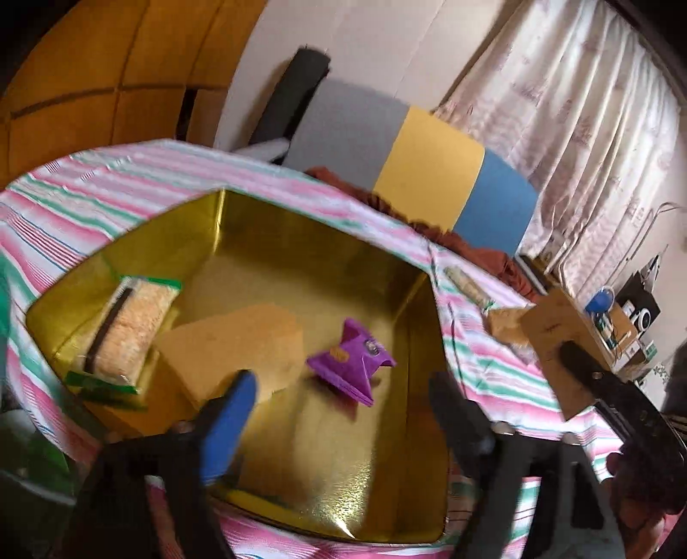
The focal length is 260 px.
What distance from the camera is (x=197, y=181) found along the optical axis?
14.72 inches

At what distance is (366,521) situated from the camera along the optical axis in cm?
12.2

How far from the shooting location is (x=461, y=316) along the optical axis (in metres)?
0.36

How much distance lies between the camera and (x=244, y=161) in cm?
50.5

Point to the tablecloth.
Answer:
[86,202]

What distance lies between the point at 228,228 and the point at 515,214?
1.22 metres

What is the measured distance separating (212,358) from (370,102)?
3.615ft

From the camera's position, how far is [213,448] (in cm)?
6.5

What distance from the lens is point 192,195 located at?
33.6 centimetres

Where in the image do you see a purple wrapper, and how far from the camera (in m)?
(350,359), 0.182 m

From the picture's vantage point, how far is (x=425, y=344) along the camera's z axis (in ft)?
0.75

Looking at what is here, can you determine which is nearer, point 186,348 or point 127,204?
point 186,348

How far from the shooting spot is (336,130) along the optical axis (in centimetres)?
87.5

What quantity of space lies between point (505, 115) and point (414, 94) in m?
0.46

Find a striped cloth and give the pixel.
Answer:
(107,194)

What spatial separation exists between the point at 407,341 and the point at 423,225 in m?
0.41

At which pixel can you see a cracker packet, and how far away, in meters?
(129, 327), 0.133 meters

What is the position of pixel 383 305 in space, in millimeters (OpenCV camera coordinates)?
(49, 6, 303)

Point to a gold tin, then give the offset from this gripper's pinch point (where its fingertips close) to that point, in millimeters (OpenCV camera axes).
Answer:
(344,267), offset (4, -75, 184)

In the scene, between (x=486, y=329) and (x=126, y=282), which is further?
(x=486, y=329)

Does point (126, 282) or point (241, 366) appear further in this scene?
point (126, 282)

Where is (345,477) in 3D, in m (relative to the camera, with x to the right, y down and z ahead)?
(0.003, 0.115, 0.143)
